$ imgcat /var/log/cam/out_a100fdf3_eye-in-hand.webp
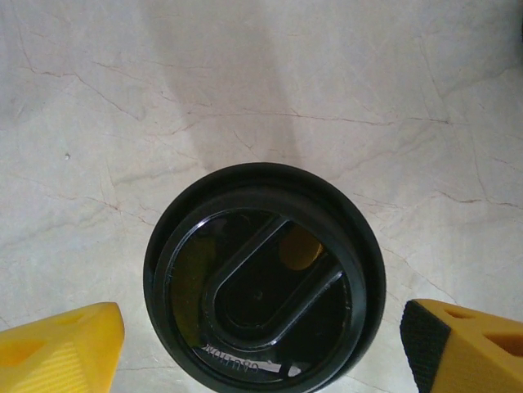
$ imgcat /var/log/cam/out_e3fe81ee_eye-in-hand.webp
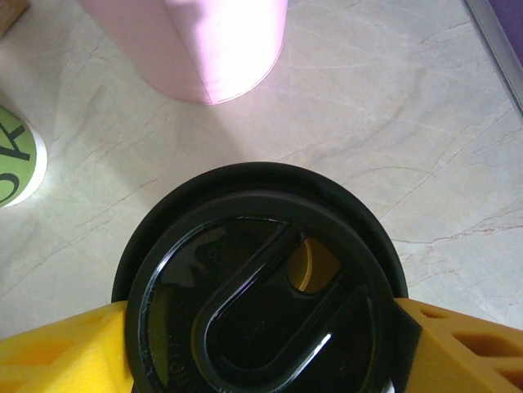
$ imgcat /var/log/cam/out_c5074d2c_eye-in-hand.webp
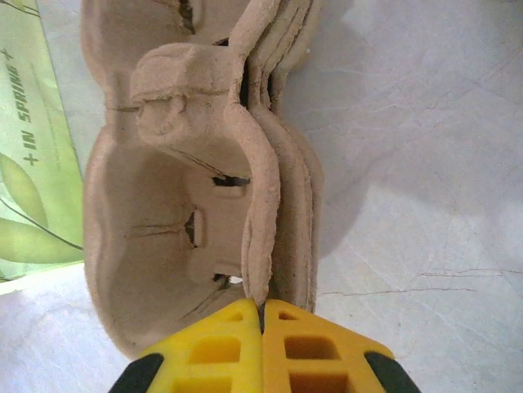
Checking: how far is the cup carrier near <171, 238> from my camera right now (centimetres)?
15.7 centimeters

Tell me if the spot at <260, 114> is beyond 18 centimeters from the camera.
no

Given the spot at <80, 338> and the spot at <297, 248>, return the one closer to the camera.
the spot at <297, 248>

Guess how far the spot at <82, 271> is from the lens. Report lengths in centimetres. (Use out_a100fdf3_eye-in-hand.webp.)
24.5 centimeters

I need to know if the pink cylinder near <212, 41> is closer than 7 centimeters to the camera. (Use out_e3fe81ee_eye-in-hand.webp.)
no

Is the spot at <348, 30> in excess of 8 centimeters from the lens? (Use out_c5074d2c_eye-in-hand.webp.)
yes

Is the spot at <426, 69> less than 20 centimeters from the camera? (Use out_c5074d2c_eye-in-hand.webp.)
yes

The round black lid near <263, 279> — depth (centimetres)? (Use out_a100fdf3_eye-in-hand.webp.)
10.9 centimeters

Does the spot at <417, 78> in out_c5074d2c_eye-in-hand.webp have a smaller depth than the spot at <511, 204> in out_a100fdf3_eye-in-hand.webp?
yes

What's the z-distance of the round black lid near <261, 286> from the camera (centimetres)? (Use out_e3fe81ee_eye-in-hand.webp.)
8.7 centimeters

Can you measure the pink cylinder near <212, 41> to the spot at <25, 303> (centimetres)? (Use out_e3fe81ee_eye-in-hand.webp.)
19.8 centimeters

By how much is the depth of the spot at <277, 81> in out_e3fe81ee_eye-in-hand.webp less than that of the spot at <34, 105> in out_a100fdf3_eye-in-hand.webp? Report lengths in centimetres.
3.3 centimeters

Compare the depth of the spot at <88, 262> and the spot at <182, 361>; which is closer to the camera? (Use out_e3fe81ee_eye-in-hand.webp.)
the spot at <182, 361>

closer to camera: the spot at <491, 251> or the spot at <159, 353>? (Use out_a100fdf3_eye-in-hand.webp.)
the spot at <491, 251>

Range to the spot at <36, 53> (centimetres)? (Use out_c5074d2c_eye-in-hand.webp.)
22.8 centimeters

